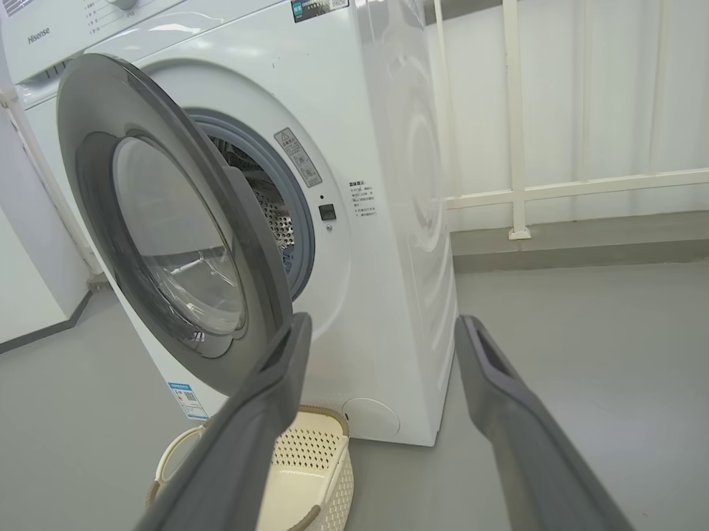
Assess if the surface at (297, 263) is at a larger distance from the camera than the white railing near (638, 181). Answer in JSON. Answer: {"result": false}
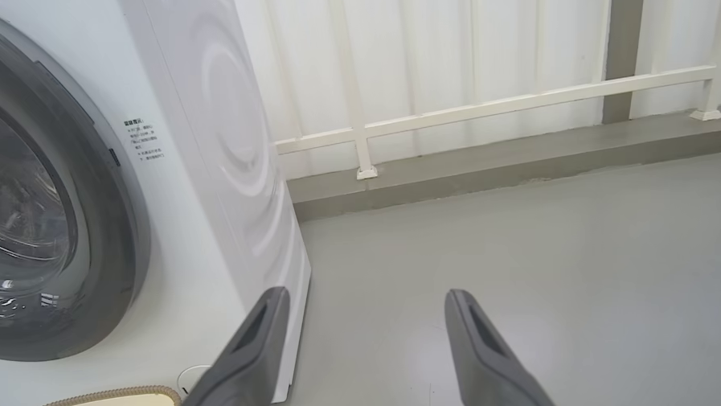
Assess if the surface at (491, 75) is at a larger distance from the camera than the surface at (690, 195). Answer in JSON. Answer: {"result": true}
